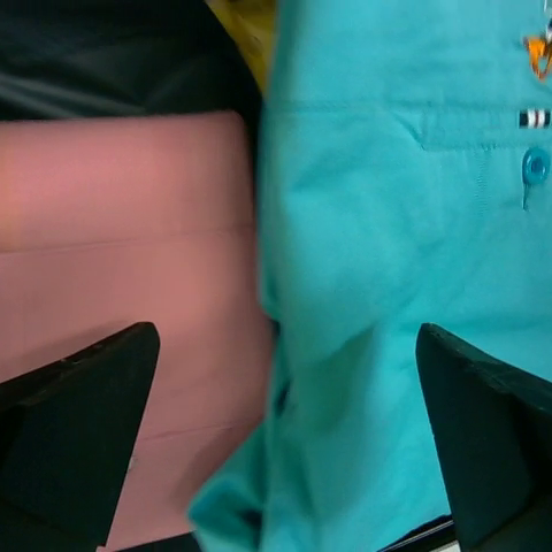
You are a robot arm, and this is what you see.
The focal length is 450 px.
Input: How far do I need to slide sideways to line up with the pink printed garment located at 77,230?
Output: It comes to 7.9cm left.
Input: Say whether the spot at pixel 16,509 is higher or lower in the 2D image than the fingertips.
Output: In the 2D image, the spot at pixel 16,509 appears lower than the fingertips.
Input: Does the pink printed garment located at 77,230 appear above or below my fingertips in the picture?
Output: In the picture, the pink printed garment located at 77,230 is above the fingertips.
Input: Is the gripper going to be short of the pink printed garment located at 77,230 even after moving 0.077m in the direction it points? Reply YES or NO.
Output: NO.
